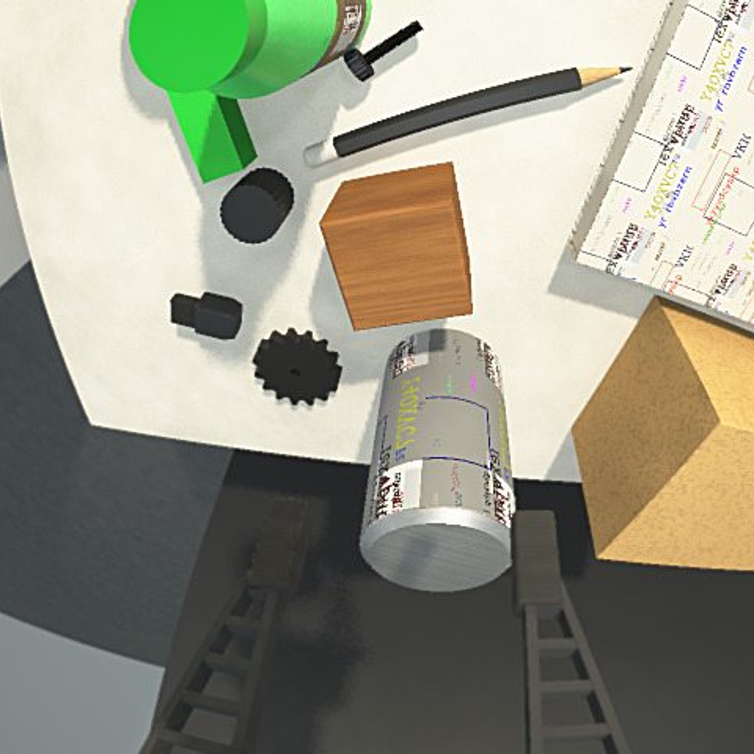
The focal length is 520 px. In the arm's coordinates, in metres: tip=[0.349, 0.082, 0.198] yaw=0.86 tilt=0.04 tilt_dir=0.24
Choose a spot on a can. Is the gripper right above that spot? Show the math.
Can: at (440, 465)
Going straight down, the gripper lands at: (430, 248)
Gap right in the image ≈ 0.005 m
Gap up in the image ≈ -0.070 m
Image right, in the arm's axes = (cos(yaw), sin(yaw)) = (cos(0.86), sin(0.86)) = (0.652, 0.758)
Image up, in the arm's axes = (-sin(yaw), cos(yaw)) = (-0.758, 0.652)
Move = gap right * image right + gap up * image up = 0.005 * (0.652, 0.758) + (-0.070) * (-0.758, 0.652) = (0.056, -0.042) m
Goal = tip + move = (0.349, 0.082) + (0.056, -0.042) = (0.405, 0.040) m
Length of the move = sqrt(0.056^2 + (-0.042)^2) = 0.070 m
Lined up (within 0.02 m)? 0.070 >= 0.02, so no
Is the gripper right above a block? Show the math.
Block: at (399, 247)
Going straight down, the gripper lands at: (430, 248)
Gap right in the image ≈ -0.012 m
Gap up in the image ≈ 0.000 m
Image right, in the arm's axes = (cos(yaw), sin(yaw)) = (cos(0.86), sin(0.86)) = (0.652, 0.758)
Image up, in the arm's axes = (-sin(yaw), cos(yaw)) = (-0.758, 0.652)
Move = gap right * image right + gap up * image up = -0.012 * (0.652, 0.758) + 0.000 * (-0.758, 0.652) = (-0.008, -0.009) m
Goal = tip + move = (0.349, 0.082) + (-0.008, -0.009) = (0.341, 0.073) m
Length of the move = sqrt((-0.008)^2 + (-0.009)^2) = 0.012 m
Lined up (within 0.02 m)? 0.012 < 0.02, so yes
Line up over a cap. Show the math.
Cap: at (256, 206)
Going straight down, the gripper lands at: (430, 248)
Gap right in the image ≈ -0.077 m
Gap up in the image ≈ 0.009 m
Image right, in the arm's axes = (cos(yaw), sin(yaw)) = (cos(0.86), sin(0.86)) = (0.652, 0.758)
Image up, in the arm's axes = (-sin(yaw), cos(yaw)) = (-0.758, 0.652)
Move = gap right * image right + gap up * image up = -0.077 * (0.652, 0.758) + 0.009 * (-0.758, 0.652) = (-0.057, -0.052) m
Goal = tip + move = (0.349, 0.082) + (-0.057, -0.052) = (0.292, 0.030) m
Length of the move = sqrt((-0.057)^2 + (-0.052)^2) = 0.077 m
Lined up before moving (within 0.02 m)? 0.077 >= 0.02, so no
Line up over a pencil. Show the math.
Pencil: at (456, 110)
Going straight down, the gripper lands at: (430, 248)
Gap right in the image ≈ 0.010 m
Gap up in the image ≈ 0.044 m
Image right, in the arm's axes = (cos(yaw), sin(yaw)) = (cos(0.86), sin(0.86)) = (0.652, 0.758)
Image up, in the arm's axes = (-sin(yaw), cos(yaw)) = (-0.758, 0.652)
Move = gap right * image right + gap up * image up = 0.010 * (0.652, 0.758) + 0.044 * (-0.758, 0.652) = (-0.027, 0.036) m
Goal = tip + move = (0.349, 0.082) + (-0.027, 0.036) = (0.322, 0.118) m
Length of the move = sqrt((-0.027)^2 + 0.036^2) = 0.045 m
Lined up before moving (within 0.02 m)? 0.045 >= 0.02, so no
